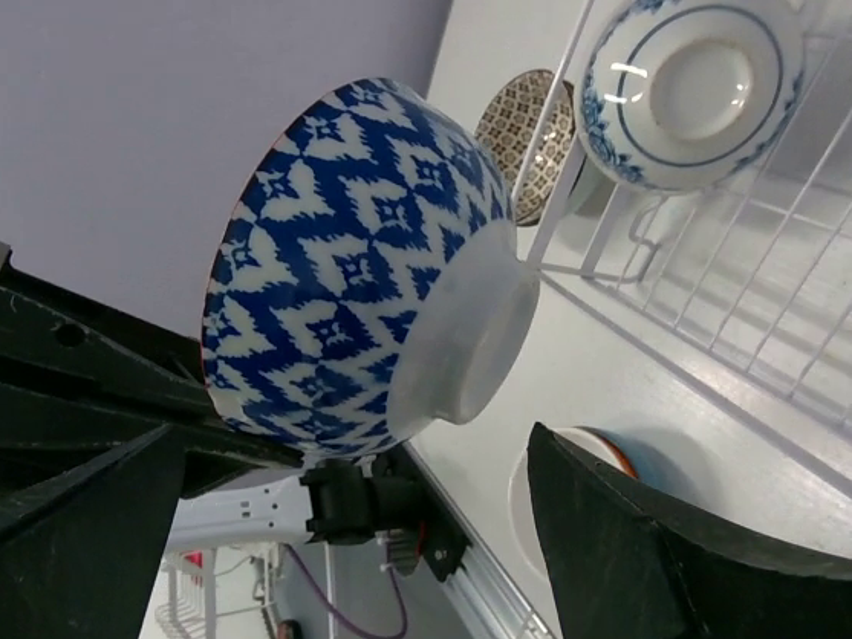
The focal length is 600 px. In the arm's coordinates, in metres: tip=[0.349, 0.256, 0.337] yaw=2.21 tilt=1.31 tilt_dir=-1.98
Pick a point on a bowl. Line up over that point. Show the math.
Bowl: pixel (693, 83)
Going straight down, the gripper lands: right of the image
Gap right in the image ≈ -0.037 m
Gap up in the image ≈ 0.173 m
Image right, in the arm's axes = (cos(yaw), sin(yaw)) = (cos(2.21), sin(2.21)) = (-0.597, 0.803)
Image up, in the arm's axes = (-sin(yaw), cos(yaw)) = (-0.803, -0.597)
Move = gap right × image right + gap up × image up = -0.037 × (-0.597, 0.803) + 0.173 × (-0.803, -0.597) = (-0.117, -0.133) m
Goal = tip + move = (0.349, 0.256) + (-0.117, -0.133) = (0.232, 0.123) m
Length of the move = √((-0.117)² + (-0.133)²) = 0.177 m
Lined up to begin with (within 0.02 m)? 0.177 ≥ 0.02, so no
